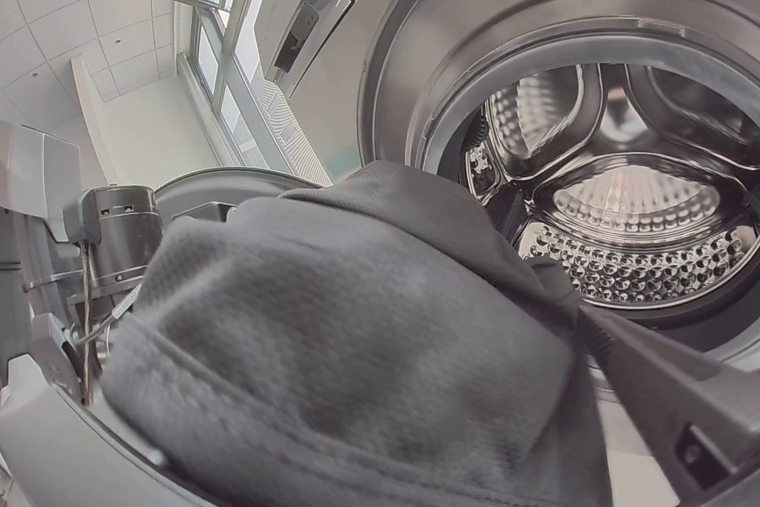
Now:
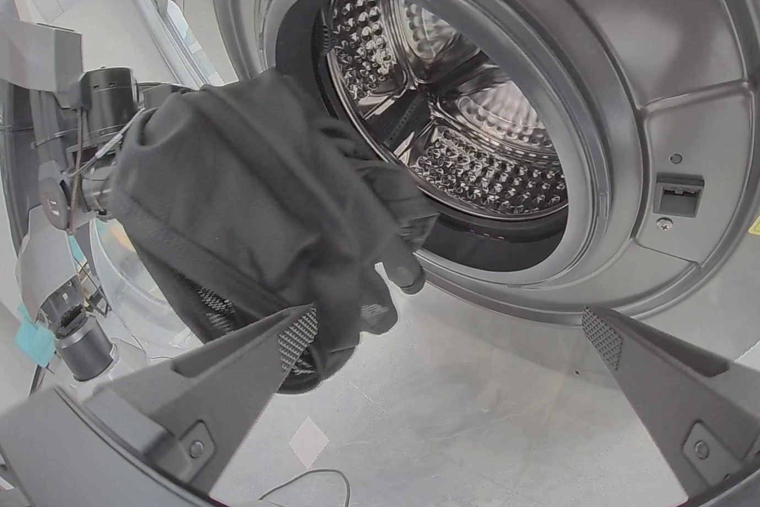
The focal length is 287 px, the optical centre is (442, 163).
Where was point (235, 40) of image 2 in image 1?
[371, 127]
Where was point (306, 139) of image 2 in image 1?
moved
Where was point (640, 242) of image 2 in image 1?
out of view
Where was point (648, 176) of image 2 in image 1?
out of view
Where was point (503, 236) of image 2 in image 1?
[664, 326]
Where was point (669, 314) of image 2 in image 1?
out of view
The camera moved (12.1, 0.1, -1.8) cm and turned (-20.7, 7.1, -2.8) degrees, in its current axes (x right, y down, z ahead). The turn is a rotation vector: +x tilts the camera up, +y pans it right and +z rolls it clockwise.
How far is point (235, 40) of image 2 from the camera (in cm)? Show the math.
Match in image 1: (371, 127)
Lens distortion: too large to triangulate
Depth by eye ~ 24.2 cm
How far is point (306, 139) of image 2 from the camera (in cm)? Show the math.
Match in image 1: it moved, so can't triangulate
Depth by eye ~ 14.0 cm
